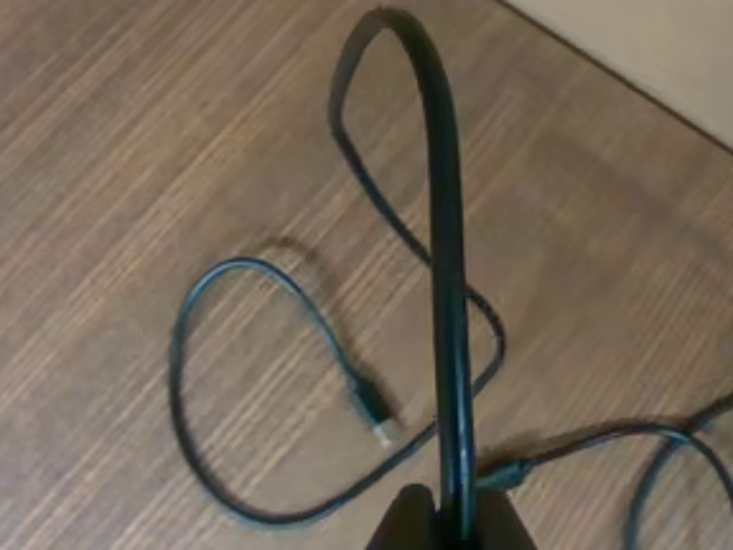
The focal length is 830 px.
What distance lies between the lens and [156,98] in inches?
13.43

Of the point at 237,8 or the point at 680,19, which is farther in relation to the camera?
the point at 237,8

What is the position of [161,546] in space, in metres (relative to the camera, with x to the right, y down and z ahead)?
(-0.070, 0.094, 0.303)

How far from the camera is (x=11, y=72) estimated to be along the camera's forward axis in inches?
13.82

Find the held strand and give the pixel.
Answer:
[449, 250]

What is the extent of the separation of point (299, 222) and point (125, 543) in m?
0.13

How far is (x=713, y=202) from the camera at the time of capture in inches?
11.96

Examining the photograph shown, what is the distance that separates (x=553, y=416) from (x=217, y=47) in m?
0.20

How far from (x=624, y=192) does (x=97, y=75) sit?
218 mm

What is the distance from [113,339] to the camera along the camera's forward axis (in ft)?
1.05

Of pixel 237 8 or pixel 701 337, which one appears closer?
pixel 701 337

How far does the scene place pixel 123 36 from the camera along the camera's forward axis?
1.145ft

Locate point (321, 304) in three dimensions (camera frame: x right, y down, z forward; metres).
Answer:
(-0.015, 0.011, 0.314)

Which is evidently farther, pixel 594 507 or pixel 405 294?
pixel 405 294

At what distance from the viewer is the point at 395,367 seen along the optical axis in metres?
0.31

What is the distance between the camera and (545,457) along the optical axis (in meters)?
0.29

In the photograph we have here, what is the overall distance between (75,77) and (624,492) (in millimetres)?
269

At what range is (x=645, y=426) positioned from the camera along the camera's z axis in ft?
0.95
